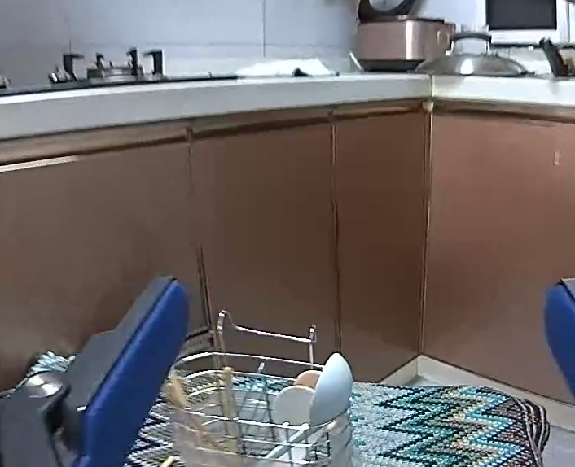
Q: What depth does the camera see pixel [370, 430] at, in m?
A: 0.495
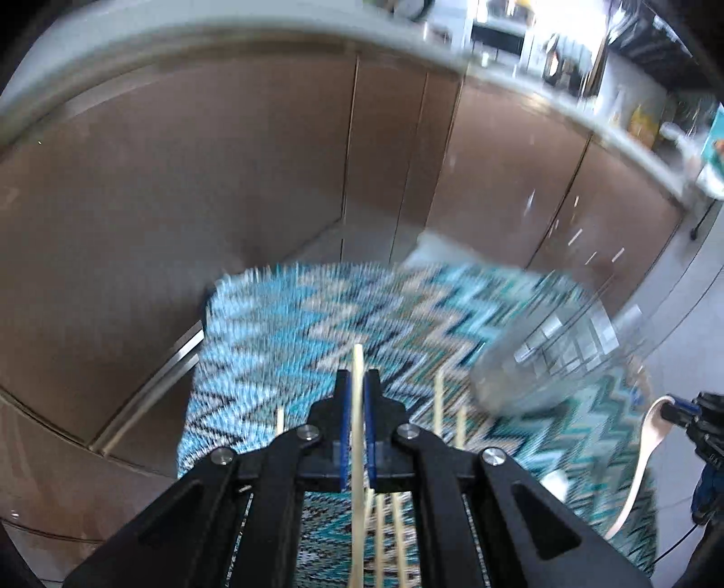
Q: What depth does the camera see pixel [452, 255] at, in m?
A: 1.111
